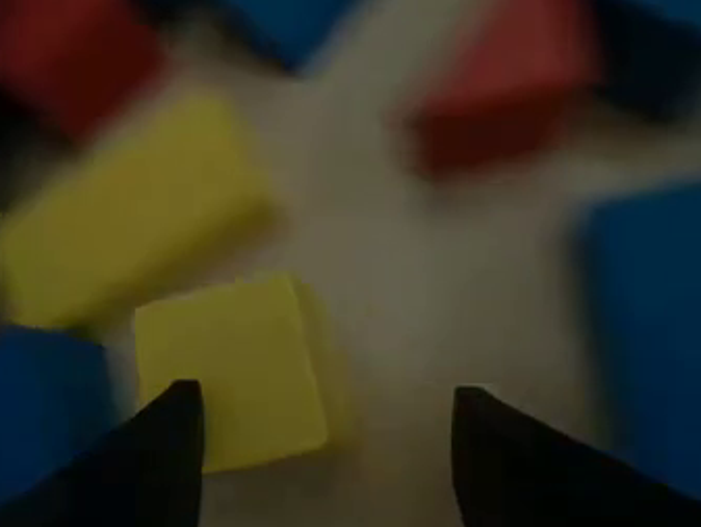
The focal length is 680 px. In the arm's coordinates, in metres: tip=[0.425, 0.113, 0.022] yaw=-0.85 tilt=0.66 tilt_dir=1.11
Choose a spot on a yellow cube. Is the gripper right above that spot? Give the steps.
Yellow cube: at (225, 367)
Where the gripper would land: (335, 415)
Gap right in the image: about -0.015 m
Gap up in the image: about 0.007 m
Image right, in the arm's axes = (cos(yaw), sin(yaw)) = (cos(-0.85), sin(-0.85)) = (0.660, -0.751)
Image up, in the arm's axes = (-sin(yaw), cos(yaw)) = (0.751, 0.660)
Move = gap right * image right + gap up * image up = -0.015 * (0.660, -0.751) + 0.007 * (0.751, 0.660) = (-0.005, 0.016) m
Target = tip + move = (0.425, 0.113) + (-0.005, 0.016) = (0.420, 0.129) m
Length of the move = sqrt((-0.005)^2 + 0.016^2) = 0.017 m
Lined up (within 0.02 m)? 0.017 < 0.02, so yes
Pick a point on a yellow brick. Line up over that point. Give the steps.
Yellow brick: at (130, 230)
Where the gripper would land: (335, 415)
Gap right in the image: about -0.038 m
Gap up in the image: about 0.036 m
Image right, in the arm's axes = (cos(yaw), sin(yaw)) = (cos(-0.85), sin(-0.85)) = (0.660, -0.751)
Image up, in the arm's axes = (-sin(yaw), cos(yaw)) = (0.751, 0.660)
Move = gap right * image right + gap up * image up = -0.038 * (0.660, -0.751) + 0.036 * (0.751, 0.660) = (0.002, 0.052) m
Target = tip + move = (0.425, 0.113) + (0.002, 0.052) = (0.427, 0.165) m
Length of the move = sqrt(0.002^2 + 0.052^2) = 0.052 m
Lined up before moving (within 0.02 m)? 0.052 >= 0.02, so no
